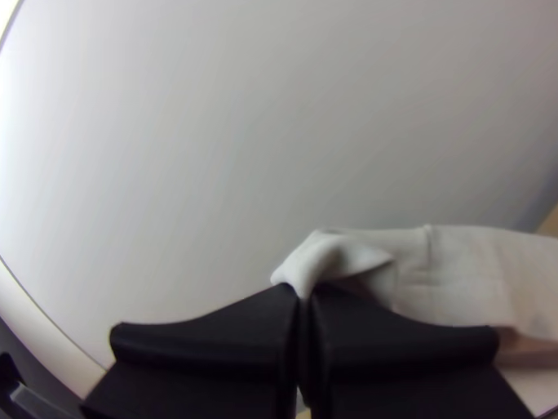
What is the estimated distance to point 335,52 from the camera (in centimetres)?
37.2

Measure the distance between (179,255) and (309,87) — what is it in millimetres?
379

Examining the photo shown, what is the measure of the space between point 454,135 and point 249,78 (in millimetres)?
349

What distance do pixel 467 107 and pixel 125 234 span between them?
26.88 inches

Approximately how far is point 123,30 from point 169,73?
0.480 feet

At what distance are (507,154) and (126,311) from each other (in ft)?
2.95

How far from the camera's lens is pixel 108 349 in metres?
0.66

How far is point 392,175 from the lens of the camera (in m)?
0.43

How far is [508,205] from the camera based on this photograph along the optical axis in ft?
1.38

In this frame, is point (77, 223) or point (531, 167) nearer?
point (531, 167)

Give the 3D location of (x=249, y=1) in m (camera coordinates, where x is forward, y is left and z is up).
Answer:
(0.353, 0.054, 0.326)

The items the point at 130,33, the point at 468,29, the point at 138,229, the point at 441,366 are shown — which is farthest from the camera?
the point at 138,229

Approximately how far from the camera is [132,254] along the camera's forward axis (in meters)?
0.53

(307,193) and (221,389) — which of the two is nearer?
(221,389)

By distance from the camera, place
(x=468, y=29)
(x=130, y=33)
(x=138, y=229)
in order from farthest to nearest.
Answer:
(x=138, y=229) → (x=130, y=33) → (x=468, y=29)

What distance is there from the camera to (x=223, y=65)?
39.3cm

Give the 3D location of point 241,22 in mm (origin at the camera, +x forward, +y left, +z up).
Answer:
(367, 64, 290)

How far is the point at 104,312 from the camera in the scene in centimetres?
60.5

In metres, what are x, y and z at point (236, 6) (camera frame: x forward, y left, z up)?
(0.357, 0.075, 0.318)

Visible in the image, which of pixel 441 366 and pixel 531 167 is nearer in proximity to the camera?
pixel 441 366

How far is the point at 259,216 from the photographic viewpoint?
0.47 metres

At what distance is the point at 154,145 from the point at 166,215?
0.13 m

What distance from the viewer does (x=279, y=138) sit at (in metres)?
0.43
